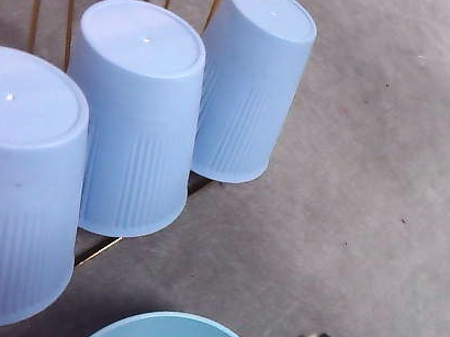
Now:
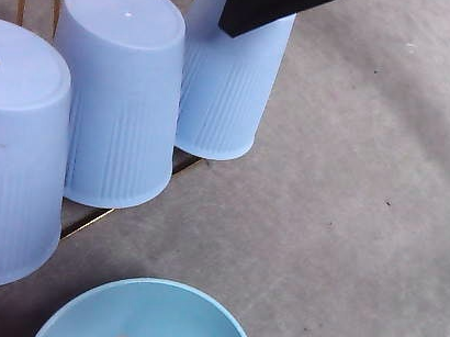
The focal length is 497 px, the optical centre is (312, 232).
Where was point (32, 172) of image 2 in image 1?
[48, 210]
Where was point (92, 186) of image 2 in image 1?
[107, 215]
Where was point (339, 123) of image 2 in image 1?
[352, 139]
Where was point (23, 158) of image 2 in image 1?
[39, 196]
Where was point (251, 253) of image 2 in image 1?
[267, 276]
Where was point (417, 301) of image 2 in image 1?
[435, 323]
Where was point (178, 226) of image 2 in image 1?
[192, 251]
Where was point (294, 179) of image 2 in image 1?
[308, 198]
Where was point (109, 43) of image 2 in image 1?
[127, 72]
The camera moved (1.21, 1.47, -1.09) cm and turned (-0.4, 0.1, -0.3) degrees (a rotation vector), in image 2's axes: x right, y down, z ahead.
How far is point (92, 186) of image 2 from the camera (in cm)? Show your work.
In image 1: (107, 215)
Lens distortion: small
With the camera's turn undone = (107, 215) rotated by (0.4, -0.1, 0.3) degrees = (106, 210)
Shift in y = 210 - 186 = 24 px
Pixels from centre = 210 - 232 = -22 px
Depth = (focal length * move down - pixels from centre * move ahead) / shift = (497 * 1.47 - (-22) * (-1.09)) / 24 = (730.59 - 23.98) / 24 = 706.61 / 24 = 29.4 cm
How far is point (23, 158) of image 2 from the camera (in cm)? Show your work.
In image 1: (39, 196)
Lens distortion: small
With the camera's turn undone = (39, 196) rotated by (0.4, -0.1, 0.3) degrees = (38, 191)
Shift in y = 191 - 158 = 33 px
Pixels from centre = 191 - 232 = -41 px
Depth = (focal length * move down - pixels from centre * move ahead) / shift = (497 * 1.47 - (-41) * (-1.09)) / 33 = (730.59 - 44.69) / 33 = 685.9 / 33 = 20.8 cm
